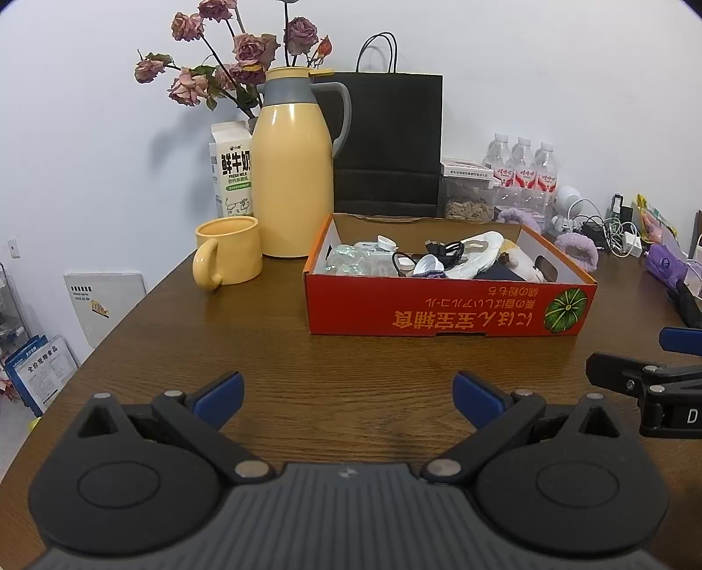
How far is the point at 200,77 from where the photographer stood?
0.43 metres

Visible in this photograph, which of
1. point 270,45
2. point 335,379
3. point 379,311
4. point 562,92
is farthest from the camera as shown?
point 562,92

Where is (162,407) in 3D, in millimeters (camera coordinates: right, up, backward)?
(-54, -33, -79)

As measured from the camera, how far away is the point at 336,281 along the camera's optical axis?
0.998 feet

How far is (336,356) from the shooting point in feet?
1.01

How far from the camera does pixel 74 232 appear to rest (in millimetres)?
791

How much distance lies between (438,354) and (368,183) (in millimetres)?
410

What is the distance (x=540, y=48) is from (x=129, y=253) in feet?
4.11

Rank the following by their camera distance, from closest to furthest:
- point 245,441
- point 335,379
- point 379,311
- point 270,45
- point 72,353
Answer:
point 245,441 < point 335,379 < point 379,311 < point 270,45 < point 72,353

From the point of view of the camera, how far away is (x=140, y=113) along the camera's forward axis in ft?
2.08

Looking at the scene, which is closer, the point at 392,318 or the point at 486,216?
the point at 392,318

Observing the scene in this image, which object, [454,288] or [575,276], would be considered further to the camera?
[575,276]

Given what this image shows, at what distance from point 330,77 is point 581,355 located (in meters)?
0.61

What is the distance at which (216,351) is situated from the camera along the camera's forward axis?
0.31m

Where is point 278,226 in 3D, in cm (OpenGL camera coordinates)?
(-10.9, 10.4, -49.8)

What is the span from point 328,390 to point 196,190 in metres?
0.68

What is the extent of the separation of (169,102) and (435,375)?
2.746 ft

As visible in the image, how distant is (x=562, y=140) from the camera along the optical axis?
0.62 metres

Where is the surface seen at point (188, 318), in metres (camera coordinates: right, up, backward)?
(-0.195, -0.031, -0.365)

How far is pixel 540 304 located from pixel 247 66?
1.804 feet

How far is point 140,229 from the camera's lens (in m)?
0.79

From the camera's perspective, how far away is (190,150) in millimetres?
688

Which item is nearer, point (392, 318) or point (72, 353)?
point (392, 318)
